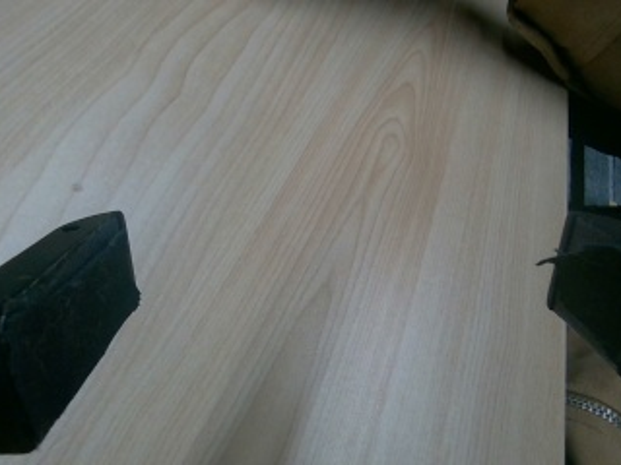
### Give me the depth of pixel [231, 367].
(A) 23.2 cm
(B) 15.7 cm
B

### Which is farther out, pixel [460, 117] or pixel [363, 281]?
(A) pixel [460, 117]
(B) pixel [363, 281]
A

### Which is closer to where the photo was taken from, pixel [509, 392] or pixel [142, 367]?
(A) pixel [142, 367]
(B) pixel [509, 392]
A

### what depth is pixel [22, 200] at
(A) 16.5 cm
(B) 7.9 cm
A

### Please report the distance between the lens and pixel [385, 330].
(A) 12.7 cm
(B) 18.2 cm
B

